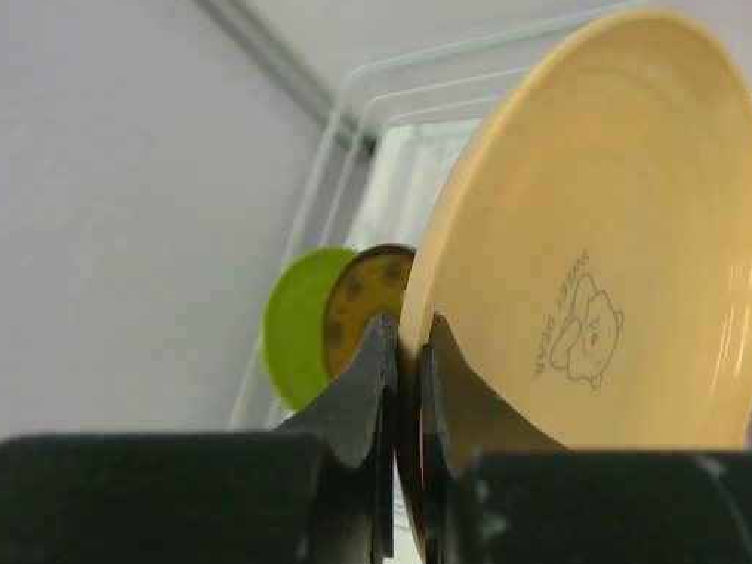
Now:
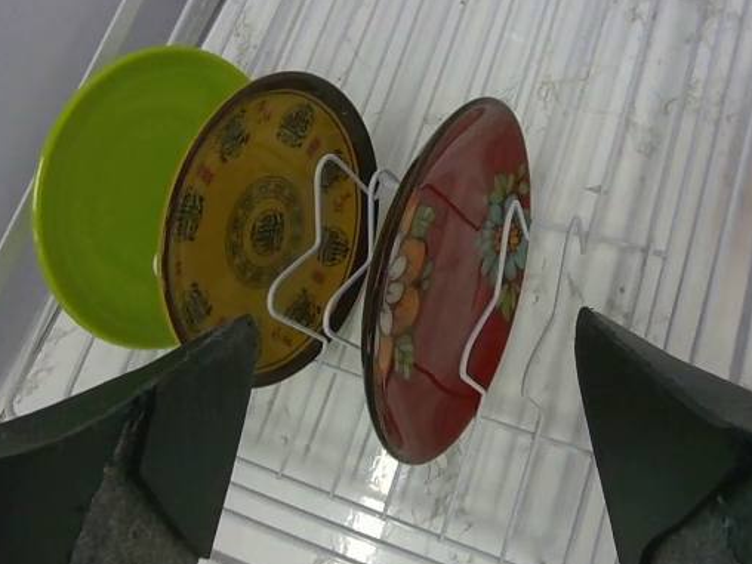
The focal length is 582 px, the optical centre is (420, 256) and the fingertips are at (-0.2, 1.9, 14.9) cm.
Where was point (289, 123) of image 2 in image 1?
[388, 272]
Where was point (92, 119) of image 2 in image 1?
[281, 297]
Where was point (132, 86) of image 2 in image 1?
[298, 274]
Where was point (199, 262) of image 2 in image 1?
[345, 360]
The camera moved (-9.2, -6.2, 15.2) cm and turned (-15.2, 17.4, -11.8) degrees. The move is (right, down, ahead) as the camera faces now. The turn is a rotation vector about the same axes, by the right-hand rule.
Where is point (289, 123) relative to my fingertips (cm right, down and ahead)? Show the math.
In image 1: (388, 272)
Lens distortion: small
Without the rotation = (388, 272) rotated by (15.2, -17.4, 11.8) degrees = (212, 83)
Shift in x = 212 - 289 = -77 px
Pixels from centre = 212 - 420 = -208 px
Depth = (focal length * move right - pixels from centre * move ahead) / shift = (582 * (-9.2) - (-208) * 15.2) / (-77) = (-5354.4 - (-3161.6)) / (-77) = -2192.8 / (-77) = 28.5 cm
Right of the camera = (x - centre x) * depth / focal length = (289 - 420) * 28.5 / 582 = -6.4 cm
Down from the camera = (y - centre y) * depth / focal length = (123 - 256) * 28.5 / 582 = -6.5 cm
Offset = (right, down, depth) - fingertips = (-6.4, -6.5, 28.5) - (-0.2, 1.9, 14.9) = (-6.2, -8.4, 13.6) cm
Is that point where the fingertips would close? no
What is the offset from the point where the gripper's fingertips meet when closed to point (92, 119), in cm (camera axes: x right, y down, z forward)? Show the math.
In image 1: (281, 297)
Lens distortion: small, but there's too little parallax to triangulate reliably
Estimated depth: about 23.7 cm
Right of the camera: about -13.5 cm
Down from the camera: about -5.7 cm
Offset = (right, down, depth) - fingertips = (-13.5, -5.7, 23.7) - (-0.2, 1.9, 14.9) = (-13.3, -7.6, 8.8) cm
Is that point where the fingertips would close? no
